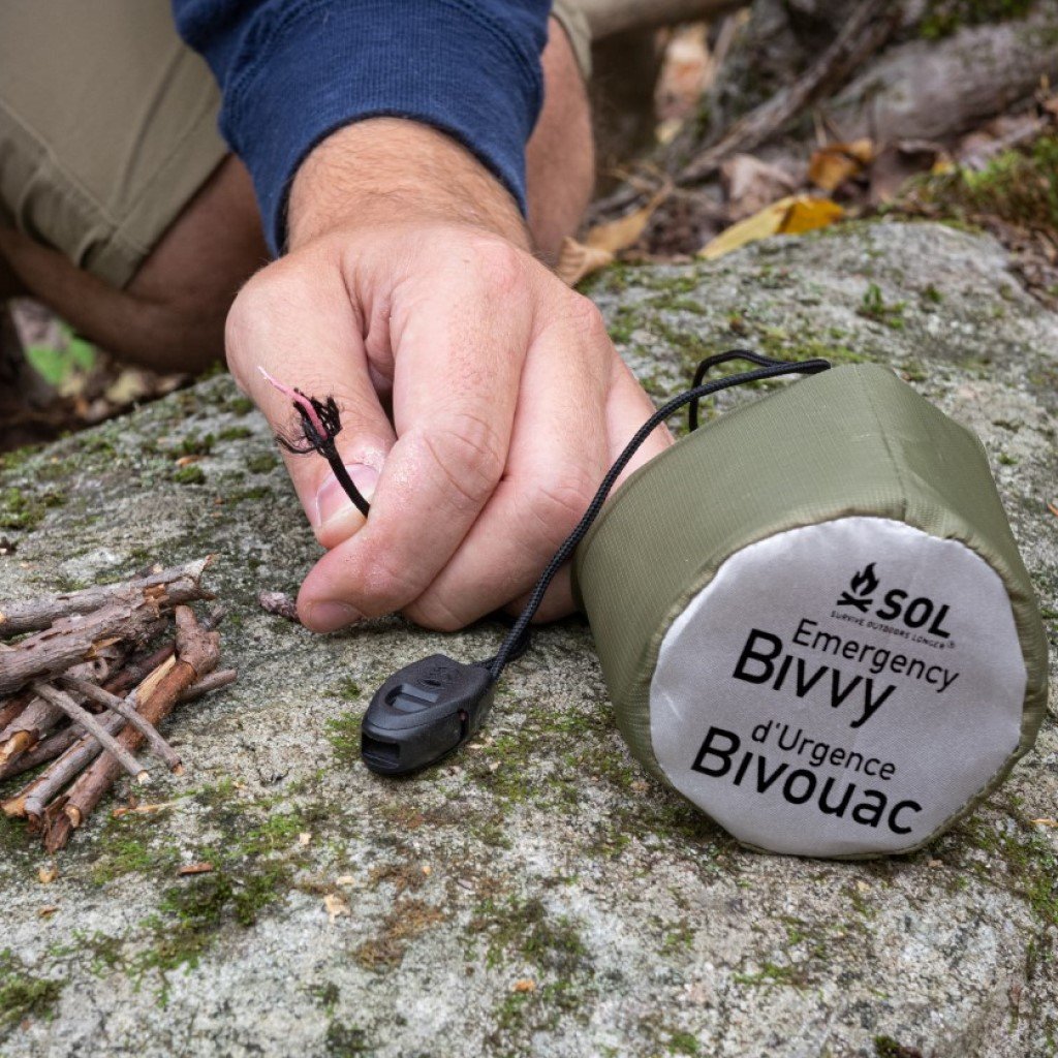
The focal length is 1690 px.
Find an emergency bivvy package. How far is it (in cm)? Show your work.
Pixel: (820, 618)
Opposite edges: (740, 406), (909, 850)
Span in the image = √((909 - 740)² + (850 - 406)²) = 475 px
True span ≈ 10.3 cm
Depth = focal length × true span / span in the image = 1690 × 10.3 / 475 = 36.6 cm
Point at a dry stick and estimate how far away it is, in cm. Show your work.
Pixel: (155, 712)
Opposite edges: (47, 847), (208, 631)
Span in the image = √((208 - 47)² + (847 - 631)²) = 269 px
True span ≈ 6.3 cm
Depth = focal length × true span / span in the image = 1690 × 6.3 / 269 = 39.6 cm
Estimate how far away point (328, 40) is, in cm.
54.8
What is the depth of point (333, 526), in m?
0.41
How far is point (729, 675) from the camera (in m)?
0.36
